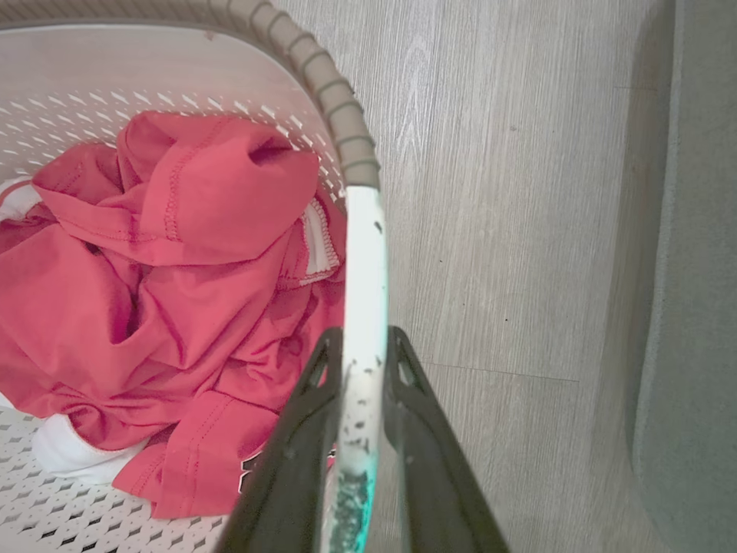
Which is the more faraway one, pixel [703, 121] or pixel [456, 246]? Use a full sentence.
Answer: In this photo, of pixel [703, 121] and pixel [456, 246], the more distant one is pixel [456, 246].
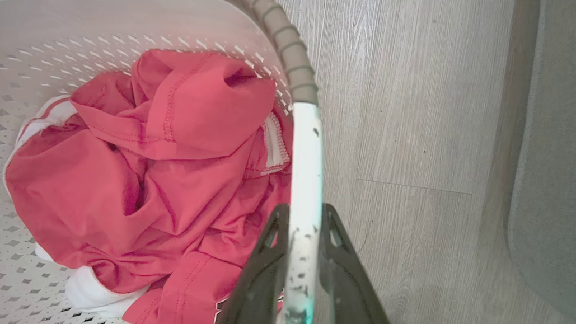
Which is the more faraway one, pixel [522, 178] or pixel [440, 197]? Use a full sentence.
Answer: In this photo, of pixel [522, 178] and pixel [440, 197], the more distant one is pixel [440, 197].
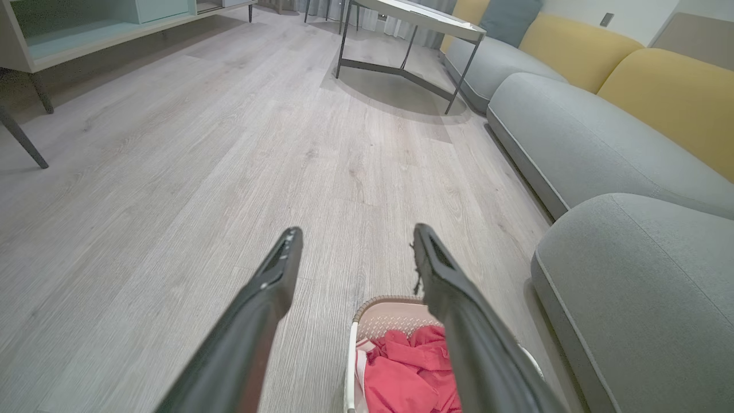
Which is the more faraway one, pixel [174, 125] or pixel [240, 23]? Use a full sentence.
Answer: In this photo, of pixel [174, 125] and pixel [240, 23], the more distant one is pixel [240, 23].
